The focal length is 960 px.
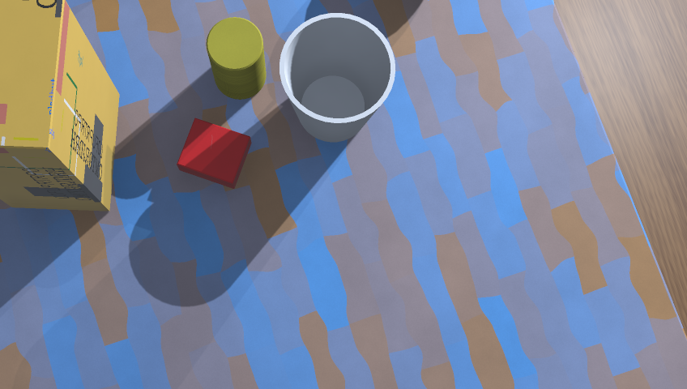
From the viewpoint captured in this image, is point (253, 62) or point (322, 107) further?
point (322, 107)

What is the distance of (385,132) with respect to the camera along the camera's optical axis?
0.670 meters

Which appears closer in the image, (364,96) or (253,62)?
(253,62)

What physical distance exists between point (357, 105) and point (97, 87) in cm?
17.8

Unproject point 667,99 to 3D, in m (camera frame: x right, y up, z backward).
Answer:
(0.515, 0.151, -1.528)

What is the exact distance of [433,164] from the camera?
666mm

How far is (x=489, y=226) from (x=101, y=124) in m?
0.267

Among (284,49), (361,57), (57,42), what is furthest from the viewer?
(361,57)

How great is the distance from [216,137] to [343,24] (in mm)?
116

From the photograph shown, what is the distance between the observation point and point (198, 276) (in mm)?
642

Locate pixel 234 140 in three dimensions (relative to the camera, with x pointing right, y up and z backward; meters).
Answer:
(-0.073, 0.036, -0.645)

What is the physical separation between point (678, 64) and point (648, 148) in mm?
152

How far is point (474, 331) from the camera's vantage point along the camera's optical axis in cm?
64.3

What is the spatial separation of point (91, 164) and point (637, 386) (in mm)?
384

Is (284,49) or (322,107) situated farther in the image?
(322,107)

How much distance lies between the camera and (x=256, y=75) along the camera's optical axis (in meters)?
0.637

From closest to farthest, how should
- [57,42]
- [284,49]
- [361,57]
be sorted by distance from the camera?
[57,42] < [284,49] < [361,57]

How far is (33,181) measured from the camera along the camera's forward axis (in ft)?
1.859

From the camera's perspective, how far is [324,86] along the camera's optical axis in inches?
26.41

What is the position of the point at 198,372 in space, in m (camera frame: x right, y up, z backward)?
(-0.095, -0.116, -0.629)

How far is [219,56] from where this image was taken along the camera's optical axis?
2.007ft

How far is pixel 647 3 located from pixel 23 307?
4.030ft

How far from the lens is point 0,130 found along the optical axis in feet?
1.612
